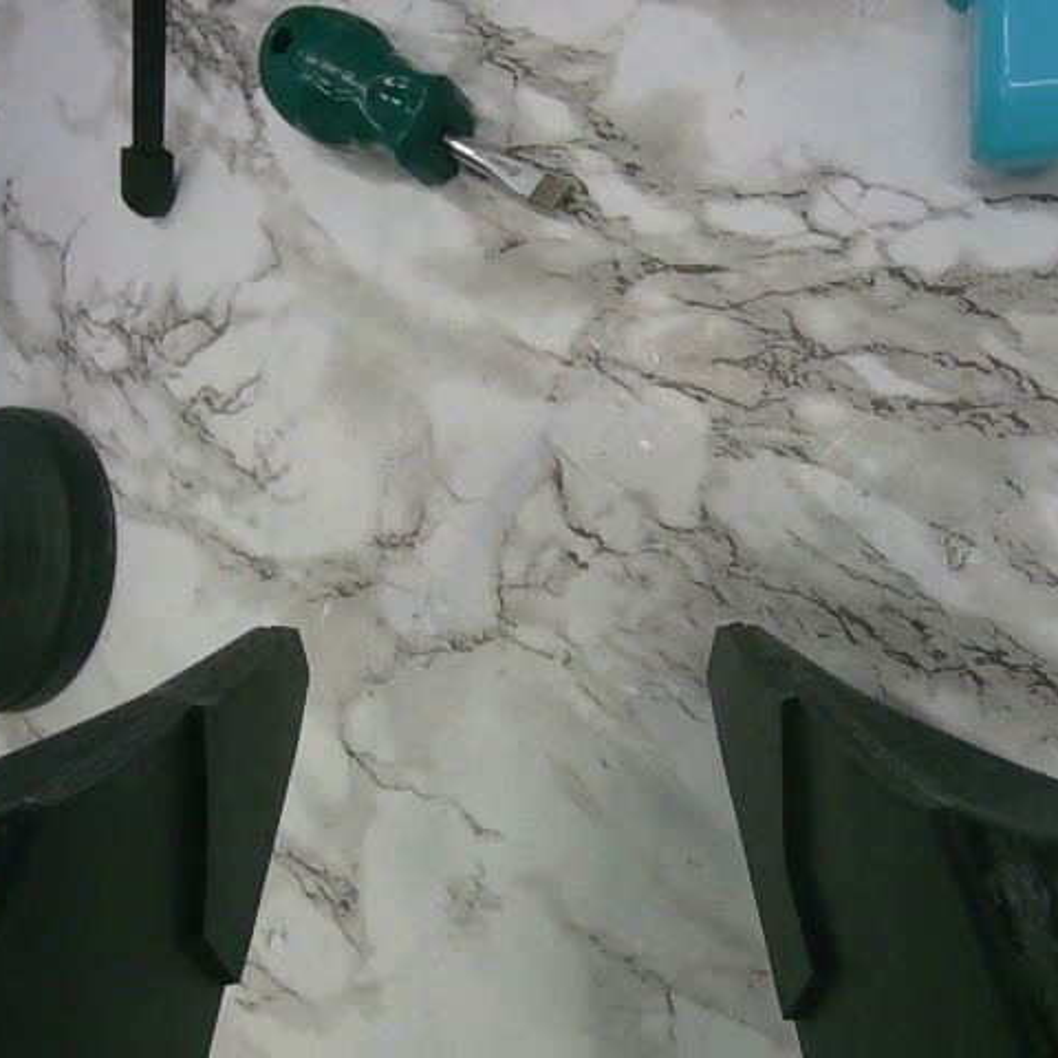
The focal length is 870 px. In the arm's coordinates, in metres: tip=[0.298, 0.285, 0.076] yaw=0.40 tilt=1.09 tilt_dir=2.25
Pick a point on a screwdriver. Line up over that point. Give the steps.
Screwdriver: at (338, 78)
Going straight down, the gripper lands at: (635, 651)
Gap right in the picture ≈ -0.064 m
Gap up in the picture ≈ 0.146 m
Picture right, in the arm's axes = (cos(yaw), sin(yaw)) = (cos(0.40), sin(0.40)) = (0.921, 0.389)
Picture up, in the arm's axes = (-sin(yaw), cos(yaw)) = (-0.389, 0.921)
Move = gap right × picture right + gap up × picture up = -0.064 × (0.921, 0.389) + 0.146 × (-0.389, 0.921) = (-0.116, 0.110) m
New position = tip + move = (0.298, 0.285) + (-0.116, 0.110) = (0.182, 0.395) m
Distance to move = √((-0.116)² + 0.110²) = 0.160 m
Already lined up (within 0.02 m)? 0.160 ≥ 0.02, so no
